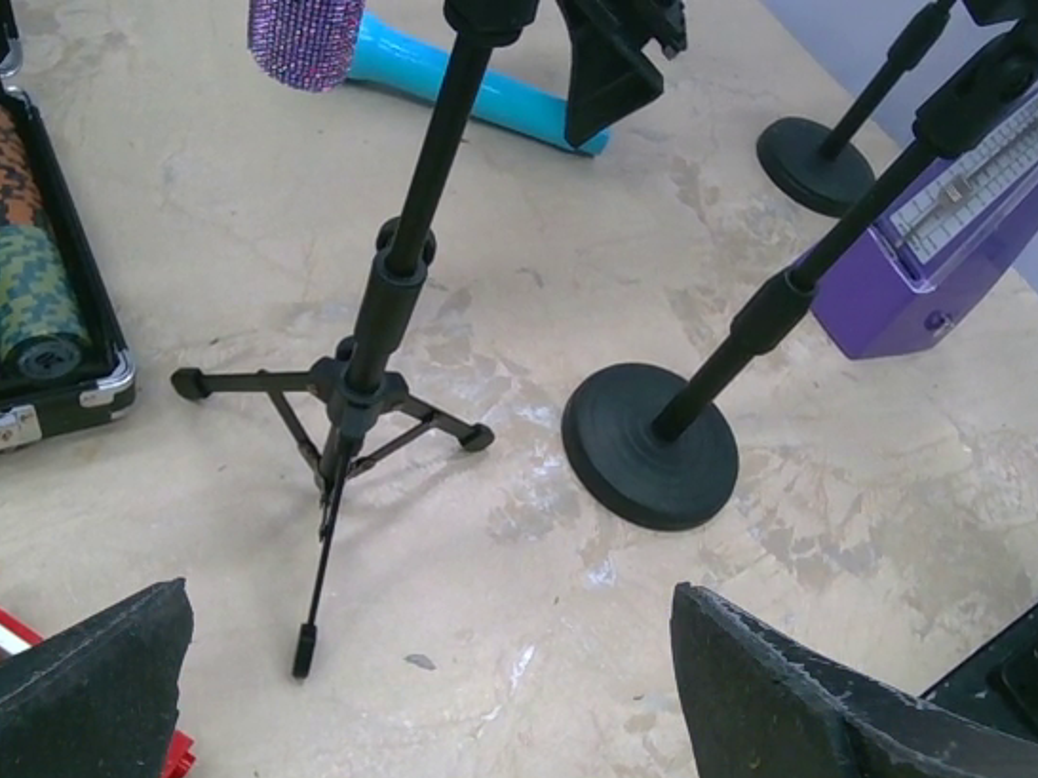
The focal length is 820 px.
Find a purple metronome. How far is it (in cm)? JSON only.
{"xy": [917, 271], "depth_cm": 55.1}
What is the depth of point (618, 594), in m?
0.434
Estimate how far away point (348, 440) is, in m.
0.342
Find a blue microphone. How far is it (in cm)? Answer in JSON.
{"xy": [398, 61], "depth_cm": 56.3}
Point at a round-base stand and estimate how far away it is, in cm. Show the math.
Position in the image: (660, 480)
Edges: (584, 381), (716, 513)
Apparent span = sqrt((716 - 584)^2 + (513 - 381)^2) = 187 px
Physical span: about 10.7 cm
Depth = focal length * physical span / apparent span = 820 * 10.7 / 187 = 46.9 cm
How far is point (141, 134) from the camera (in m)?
0.499
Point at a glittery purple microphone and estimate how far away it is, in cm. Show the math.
Position in the image: (318, 46)
Edges: (249, 45), (356, 45)
Apparent span = 356 - 249 = 107 px
Physical span: about 3.7 cm
Depth = focal length * physical span / apparent span = 820 * 3.7 / 107 = 28.4 cm
